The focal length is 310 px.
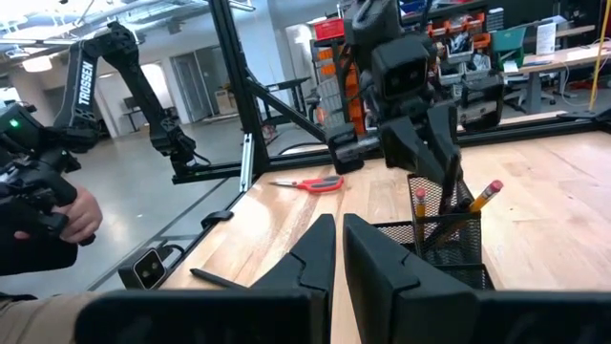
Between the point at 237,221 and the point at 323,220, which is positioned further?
the point at 237,221

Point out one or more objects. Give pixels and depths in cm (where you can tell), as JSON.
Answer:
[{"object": "wooden table", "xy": [285, 225], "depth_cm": 51.1}, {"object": "dark robot arm link", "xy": [82, 91]}, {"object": "red-handled scissors", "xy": [310, 183], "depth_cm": 64.2}]

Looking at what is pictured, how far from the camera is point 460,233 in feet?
0.845

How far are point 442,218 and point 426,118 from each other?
0.103 meters

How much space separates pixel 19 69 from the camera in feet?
14.021

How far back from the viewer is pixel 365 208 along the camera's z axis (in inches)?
19.90

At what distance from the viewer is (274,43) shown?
14.831 feet

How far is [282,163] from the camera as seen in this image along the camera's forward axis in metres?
0.774

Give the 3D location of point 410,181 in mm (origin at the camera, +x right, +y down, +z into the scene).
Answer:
(113, 9, 335)

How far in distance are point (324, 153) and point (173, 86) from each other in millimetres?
4743

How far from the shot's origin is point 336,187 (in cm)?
59.8

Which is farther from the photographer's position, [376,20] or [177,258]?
[177,258]

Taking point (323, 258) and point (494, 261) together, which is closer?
point (323, 258)

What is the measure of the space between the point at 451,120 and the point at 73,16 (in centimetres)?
539.4

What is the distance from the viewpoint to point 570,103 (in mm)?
2854

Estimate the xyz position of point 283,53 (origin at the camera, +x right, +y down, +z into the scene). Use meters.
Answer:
(-0.347, -1.744, 4.535)

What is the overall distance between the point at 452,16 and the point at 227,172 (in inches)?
73.86

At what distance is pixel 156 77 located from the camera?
476.4cm
